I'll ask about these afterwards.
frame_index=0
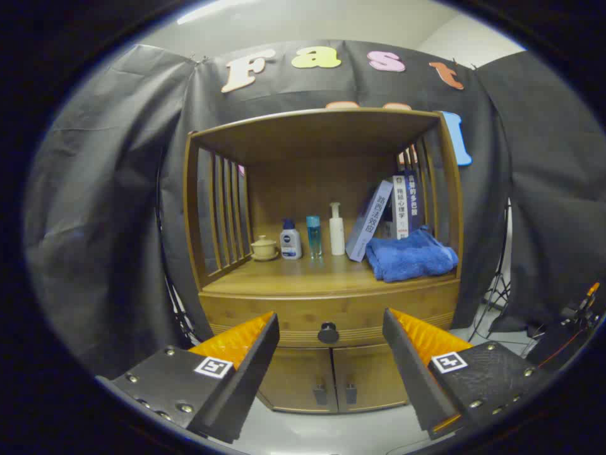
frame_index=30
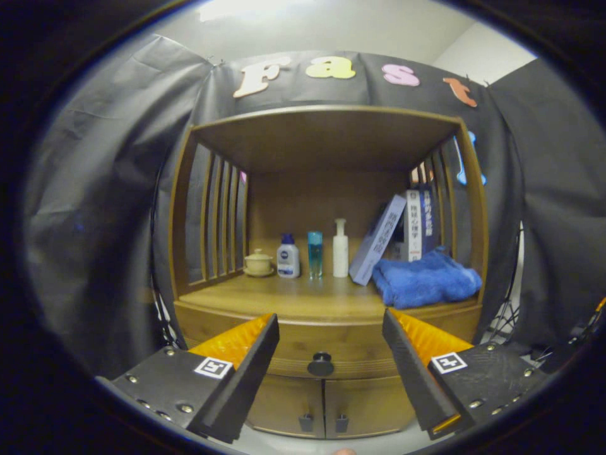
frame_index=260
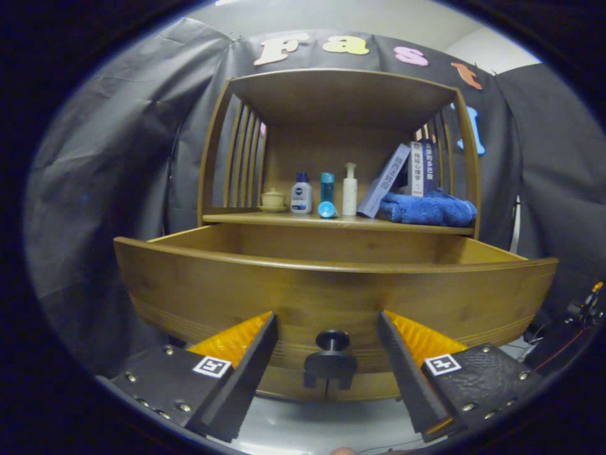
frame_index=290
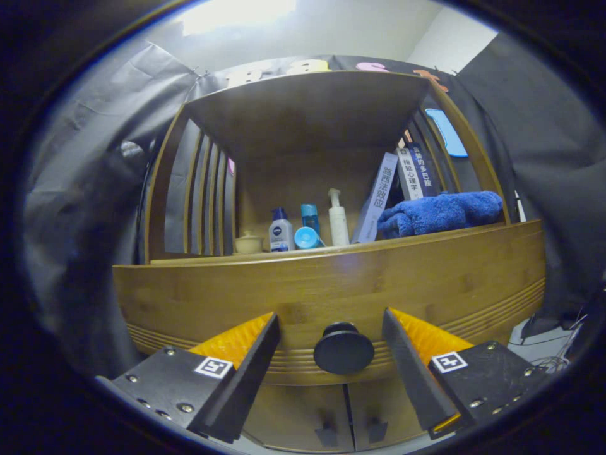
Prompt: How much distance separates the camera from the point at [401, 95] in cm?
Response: ~33.8cm

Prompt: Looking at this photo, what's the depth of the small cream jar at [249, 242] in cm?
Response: ~48.9cm

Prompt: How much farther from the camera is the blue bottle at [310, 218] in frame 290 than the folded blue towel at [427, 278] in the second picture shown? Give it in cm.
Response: 24.4cm

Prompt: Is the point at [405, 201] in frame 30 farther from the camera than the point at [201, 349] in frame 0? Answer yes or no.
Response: yes

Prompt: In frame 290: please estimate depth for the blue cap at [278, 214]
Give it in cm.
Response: ~51.5cm

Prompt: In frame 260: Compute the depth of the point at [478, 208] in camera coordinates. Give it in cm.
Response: ~28.4cm

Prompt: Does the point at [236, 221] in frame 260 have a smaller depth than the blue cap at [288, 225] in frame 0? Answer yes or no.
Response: yes

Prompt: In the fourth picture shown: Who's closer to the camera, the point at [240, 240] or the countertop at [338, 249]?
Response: the countertop at [338, 249]

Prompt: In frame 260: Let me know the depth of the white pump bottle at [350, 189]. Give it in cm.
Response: ~60.9cm

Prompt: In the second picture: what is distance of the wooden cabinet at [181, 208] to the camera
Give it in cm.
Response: ~34.1cm

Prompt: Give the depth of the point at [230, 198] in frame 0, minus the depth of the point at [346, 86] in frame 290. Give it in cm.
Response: 23.5cm

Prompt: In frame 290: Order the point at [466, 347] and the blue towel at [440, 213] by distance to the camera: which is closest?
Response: the point at [466, 347]

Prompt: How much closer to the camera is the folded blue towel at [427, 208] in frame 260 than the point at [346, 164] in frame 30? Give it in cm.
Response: 25.8cm

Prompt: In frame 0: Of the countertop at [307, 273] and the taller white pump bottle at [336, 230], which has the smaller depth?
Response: the countertop

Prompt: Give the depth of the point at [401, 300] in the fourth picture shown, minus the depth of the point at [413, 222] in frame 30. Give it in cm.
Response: -25.6cm

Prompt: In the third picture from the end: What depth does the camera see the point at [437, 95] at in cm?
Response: ~61.9cm

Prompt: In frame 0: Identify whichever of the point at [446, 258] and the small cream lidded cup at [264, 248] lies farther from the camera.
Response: the small cream lidded cup at [264, 248]

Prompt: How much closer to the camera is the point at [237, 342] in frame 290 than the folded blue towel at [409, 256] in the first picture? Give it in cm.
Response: 23.9cm

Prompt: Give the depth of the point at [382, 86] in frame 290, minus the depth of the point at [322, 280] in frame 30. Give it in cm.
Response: -18.8cm

